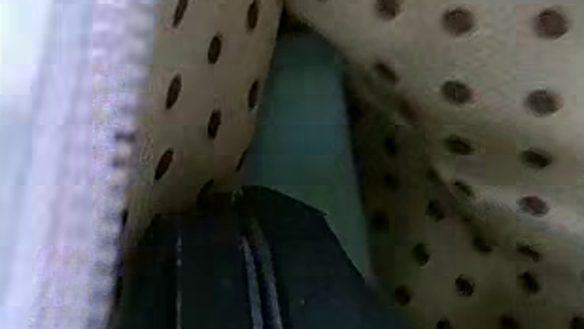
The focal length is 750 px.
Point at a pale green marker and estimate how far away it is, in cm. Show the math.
Location: (309, 127)
Endpoints: (244, 168), (350, 151)
Span in the image = √((350 - 244)² + (168 - 151)²) = 107 px
Physical span ≈ 1.5 cm
Depth = focal length × physical span / span in the image = 750 × 1.5 / 107 = 10.5 cm
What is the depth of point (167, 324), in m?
0.07
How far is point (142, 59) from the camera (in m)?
0.07
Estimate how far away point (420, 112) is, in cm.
9.1
